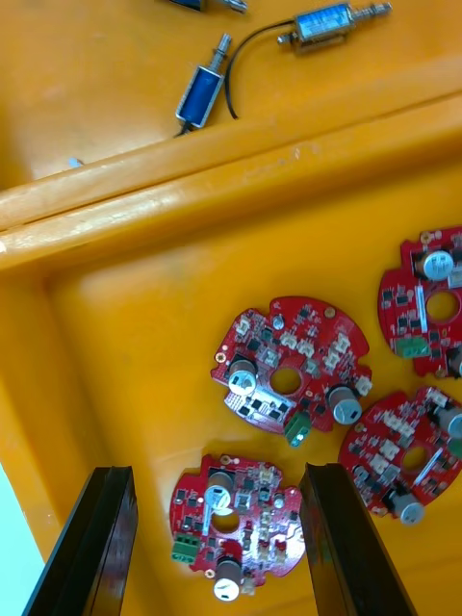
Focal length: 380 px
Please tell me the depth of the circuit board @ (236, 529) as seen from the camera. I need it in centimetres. 24.4
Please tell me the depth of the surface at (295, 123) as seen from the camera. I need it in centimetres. 15.4
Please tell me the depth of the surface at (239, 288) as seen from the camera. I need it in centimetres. 22.8
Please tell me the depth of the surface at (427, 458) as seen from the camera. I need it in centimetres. 24.2
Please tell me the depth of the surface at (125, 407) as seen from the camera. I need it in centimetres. 23.8
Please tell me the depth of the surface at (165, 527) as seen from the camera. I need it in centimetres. 25.2
